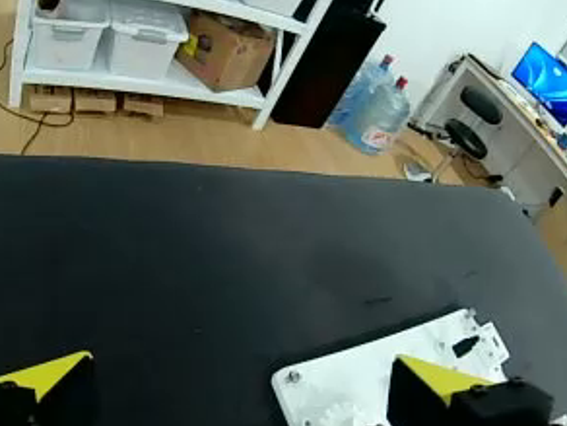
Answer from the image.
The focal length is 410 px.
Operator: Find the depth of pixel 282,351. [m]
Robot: 0.318 metres
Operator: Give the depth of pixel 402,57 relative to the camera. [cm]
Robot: 235.9 centimetres
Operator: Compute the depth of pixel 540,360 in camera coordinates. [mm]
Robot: 496 millimetres
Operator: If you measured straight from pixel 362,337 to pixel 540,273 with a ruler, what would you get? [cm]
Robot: 55.3 centimetres
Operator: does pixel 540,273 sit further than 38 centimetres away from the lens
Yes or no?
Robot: Yes
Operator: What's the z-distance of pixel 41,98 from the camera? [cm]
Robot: 134.7 centimetres
